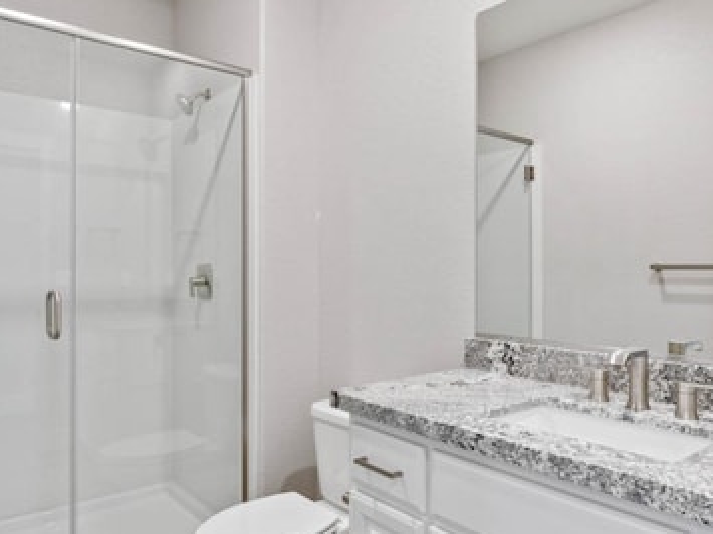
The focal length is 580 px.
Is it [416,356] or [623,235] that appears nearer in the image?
[623,235]

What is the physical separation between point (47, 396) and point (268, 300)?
1039 millimetres

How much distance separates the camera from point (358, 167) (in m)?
2.30

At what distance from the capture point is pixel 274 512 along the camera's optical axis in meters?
1.89

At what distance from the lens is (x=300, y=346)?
2.48 meters

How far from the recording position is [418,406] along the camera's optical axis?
135 cm

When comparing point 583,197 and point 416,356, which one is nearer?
point 583,197

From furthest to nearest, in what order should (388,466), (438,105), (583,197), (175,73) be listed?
(175,73)
(438,105)
(583,197)
(388,466)

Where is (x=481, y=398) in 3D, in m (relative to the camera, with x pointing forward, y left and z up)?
(1.45, -0.31, -0.33)

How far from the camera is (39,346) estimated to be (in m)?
2.42

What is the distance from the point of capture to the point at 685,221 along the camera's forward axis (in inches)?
56.7

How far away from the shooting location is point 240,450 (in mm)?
2427

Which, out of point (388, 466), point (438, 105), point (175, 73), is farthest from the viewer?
point (175, 73)

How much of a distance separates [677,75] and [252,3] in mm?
1682

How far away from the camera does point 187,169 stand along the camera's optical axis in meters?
2.54

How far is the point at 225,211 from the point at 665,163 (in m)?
1.66

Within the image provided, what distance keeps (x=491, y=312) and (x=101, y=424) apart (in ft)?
5.61

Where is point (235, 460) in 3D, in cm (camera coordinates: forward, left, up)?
(243, 51, -81)

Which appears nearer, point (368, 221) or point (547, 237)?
point (547, 237)

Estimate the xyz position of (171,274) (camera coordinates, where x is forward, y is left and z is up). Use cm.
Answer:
(254, 81, -3)

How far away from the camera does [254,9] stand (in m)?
2.41

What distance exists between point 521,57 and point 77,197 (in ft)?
5.66

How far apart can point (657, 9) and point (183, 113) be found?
1.80 meters
